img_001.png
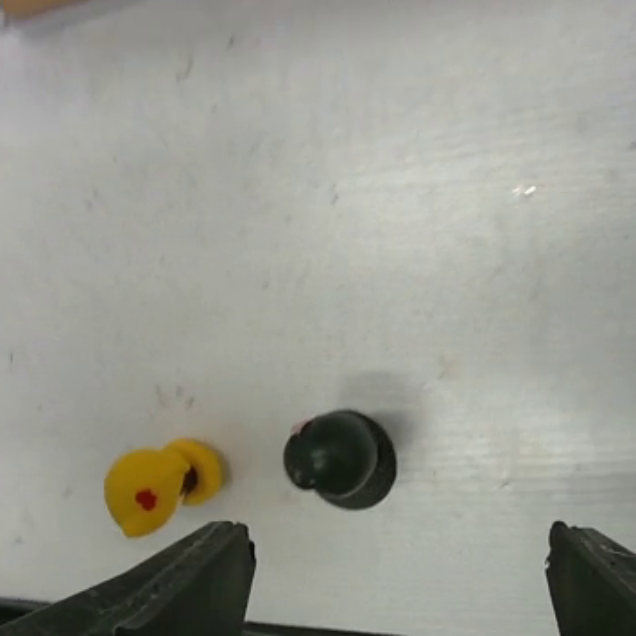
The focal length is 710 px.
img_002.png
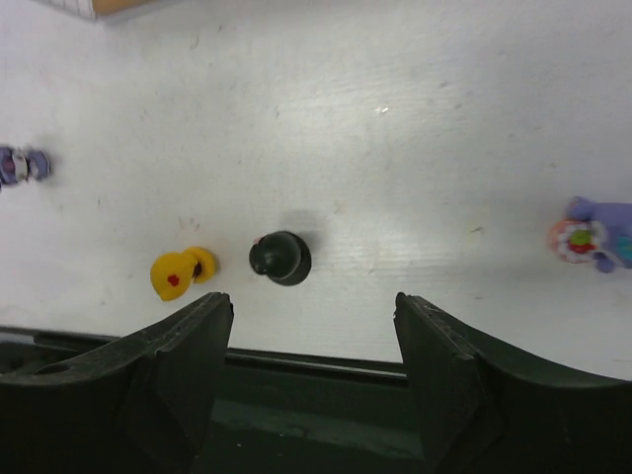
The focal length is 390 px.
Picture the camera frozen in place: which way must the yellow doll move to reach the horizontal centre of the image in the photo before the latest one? right
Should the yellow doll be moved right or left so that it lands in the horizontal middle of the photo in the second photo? right
